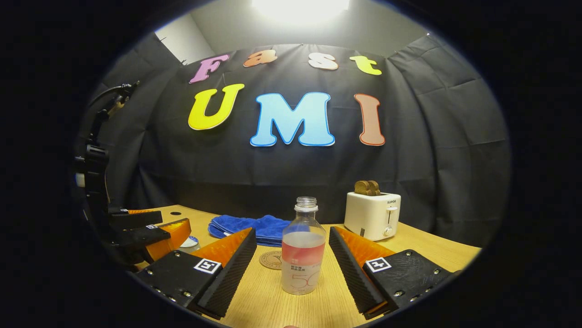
Camera-to-spot at (235, 71) range?
Around 0.703 m
The spot at (323, 115): less than 1.1 m from camera? (Y/N)
Y
Is the distance from the camera to the spot at (307, 169) smaller than the distance from the camera to the spot at (345, 254)? (Y/N)
N
Any idea how far the spot at (307, 169) is from the spot at (250, 226)?
Around 0.326 m
Estimate depth: the spot at (390, 74).
Around 0.624 m
Quick sanity check: the spot at (331, 178) more than 0.2 m out from the camera? (Y/N)
Y
Where along the depth axis is the spot at (250, 226), counting from the camera?
Around 0.440 m
What's the straight distance from the spot at (235, 71) over to the spot at (331, 178)?
Around 0.911 m
